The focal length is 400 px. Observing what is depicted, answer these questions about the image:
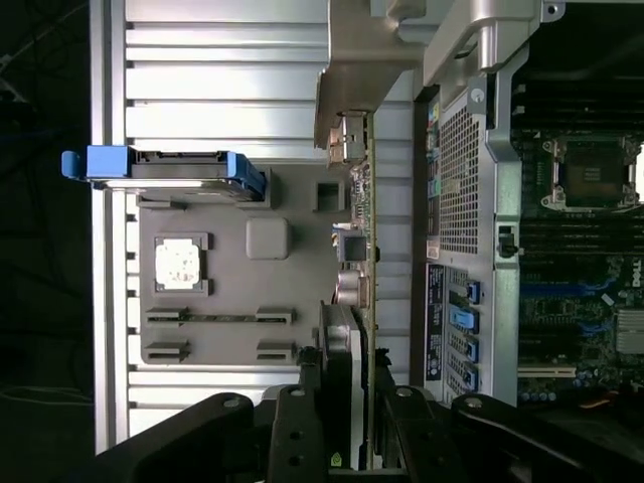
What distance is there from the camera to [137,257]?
417 mm

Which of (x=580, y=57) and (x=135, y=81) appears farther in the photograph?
(x=135, y=81)

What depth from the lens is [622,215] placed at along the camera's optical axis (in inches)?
15.49

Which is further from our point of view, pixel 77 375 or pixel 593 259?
pixel 77 375

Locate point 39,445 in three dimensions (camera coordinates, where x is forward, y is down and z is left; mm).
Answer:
(1281, 651, 920)

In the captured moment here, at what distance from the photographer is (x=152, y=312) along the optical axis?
1.274 feet

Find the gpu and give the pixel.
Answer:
(353, 273)

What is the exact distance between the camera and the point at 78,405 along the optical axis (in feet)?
4.159

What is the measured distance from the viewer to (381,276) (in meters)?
0.415

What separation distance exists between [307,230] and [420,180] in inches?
4.88

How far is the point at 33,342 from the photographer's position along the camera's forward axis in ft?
4.123

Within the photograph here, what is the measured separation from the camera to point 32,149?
121.6 cm

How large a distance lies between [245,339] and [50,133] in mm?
1189

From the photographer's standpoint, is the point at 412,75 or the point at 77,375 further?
the point at 77,375

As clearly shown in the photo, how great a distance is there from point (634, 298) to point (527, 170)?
17.2 centimetres

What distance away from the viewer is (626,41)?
311 mm

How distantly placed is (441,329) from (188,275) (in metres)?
0.259

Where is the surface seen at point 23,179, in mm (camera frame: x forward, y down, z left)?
(1220, -208, 926)
